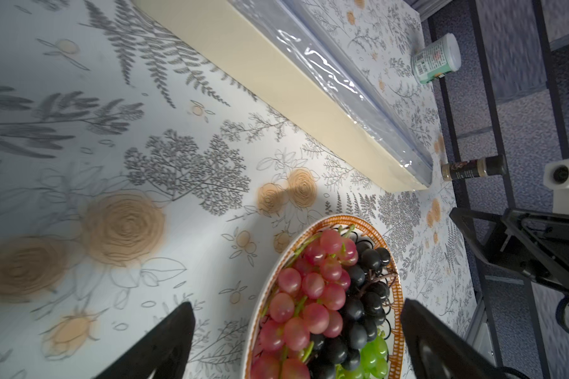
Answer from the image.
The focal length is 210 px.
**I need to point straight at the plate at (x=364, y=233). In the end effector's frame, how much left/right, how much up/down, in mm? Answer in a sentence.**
The gripper should go 72mm right and 54mm down.

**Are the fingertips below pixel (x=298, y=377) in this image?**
No.

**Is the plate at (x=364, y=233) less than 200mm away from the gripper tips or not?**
Yes.

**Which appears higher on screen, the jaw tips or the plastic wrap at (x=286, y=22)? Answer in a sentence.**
In the camera image, the plastic wrap at (x=286, y=22) appears higher than the jaw tips.

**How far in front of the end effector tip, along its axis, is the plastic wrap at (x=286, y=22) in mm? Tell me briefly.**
Still 122mm.

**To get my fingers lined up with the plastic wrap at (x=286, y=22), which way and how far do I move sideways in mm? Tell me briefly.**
Roughly 7mm left.

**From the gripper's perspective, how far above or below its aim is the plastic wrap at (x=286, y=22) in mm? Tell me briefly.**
Around 118mm up, I think.

